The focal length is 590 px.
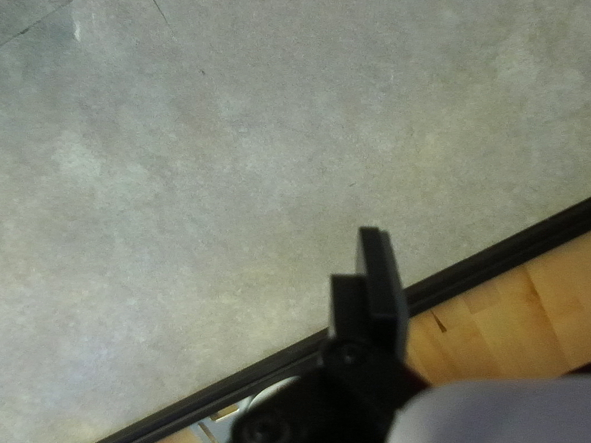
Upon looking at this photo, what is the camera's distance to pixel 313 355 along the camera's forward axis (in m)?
0.480

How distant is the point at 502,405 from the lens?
0.075 metres

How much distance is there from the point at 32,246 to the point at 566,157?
39.8cm

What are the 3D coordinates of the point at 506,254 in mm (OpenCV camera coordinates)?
(161, 25, 456)

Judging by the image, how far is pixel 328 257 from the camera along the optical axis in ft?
1.496

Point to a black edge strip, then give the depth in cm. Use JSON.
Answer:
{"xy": [529, 246], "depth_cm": 45.3}

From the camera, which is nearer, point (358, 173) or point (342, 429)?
point (342, 429)

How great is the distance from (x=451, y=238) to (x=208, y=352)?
8.44 inches

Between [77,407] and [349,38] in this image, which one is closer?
[349,38]

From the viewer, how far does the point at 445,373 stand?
20.30 inches

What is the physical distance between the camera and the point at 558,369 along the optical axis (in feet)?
1.698

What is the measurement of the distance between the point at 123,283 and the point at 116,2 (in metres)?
0.206

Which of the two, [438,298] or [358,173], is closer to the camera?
[358,173]

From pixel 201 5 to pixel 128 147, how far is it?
4.33 inches

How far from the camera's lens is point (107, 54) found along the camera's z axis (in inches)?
15.25

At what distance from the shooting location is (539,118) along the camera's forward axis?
1.382 feet

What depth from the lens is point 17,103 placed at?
397mm

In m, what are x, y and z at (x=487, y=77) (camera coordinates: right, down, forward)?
(0.132, -0.099, 0.408)
